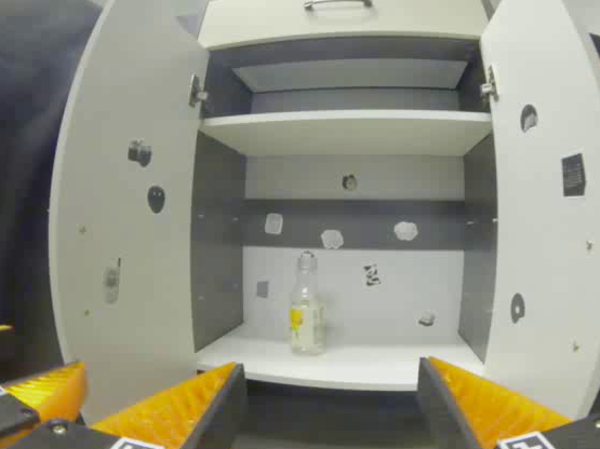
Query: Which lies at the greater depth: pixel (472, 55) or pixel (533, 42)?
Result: Pixel (472, 55).
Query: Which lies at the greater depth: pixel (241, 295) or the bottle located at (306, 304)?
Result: Pixel (241, 295).
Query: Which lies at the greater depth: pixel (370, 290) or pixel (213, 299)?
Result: Pixel (370, 290).
